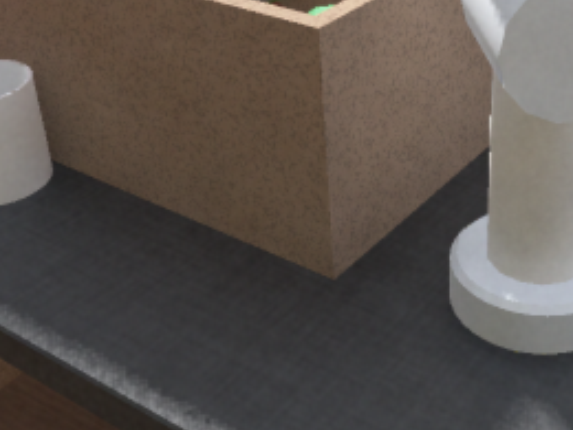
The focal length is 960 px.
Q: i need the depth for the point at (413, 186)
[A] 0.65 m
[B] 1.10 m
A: A
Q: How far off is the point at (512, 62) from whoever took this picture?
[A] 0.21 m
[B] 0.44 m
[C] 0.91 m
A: B
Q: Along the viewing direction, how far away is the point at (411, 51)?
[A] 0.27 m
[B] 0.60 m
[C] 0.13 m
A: B
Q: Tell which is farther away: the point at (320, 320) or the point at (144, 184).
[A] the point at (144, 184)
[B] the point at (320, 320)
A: A
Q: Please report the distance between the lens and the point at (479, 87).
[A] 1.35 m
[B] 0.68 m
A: B
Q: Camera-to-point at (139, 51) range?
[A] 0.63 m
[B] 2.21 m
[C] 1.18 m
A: A
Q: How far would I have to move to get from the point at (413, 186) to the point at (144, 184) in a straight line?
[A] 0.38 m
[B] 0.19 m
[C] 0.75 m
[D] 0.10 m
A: B
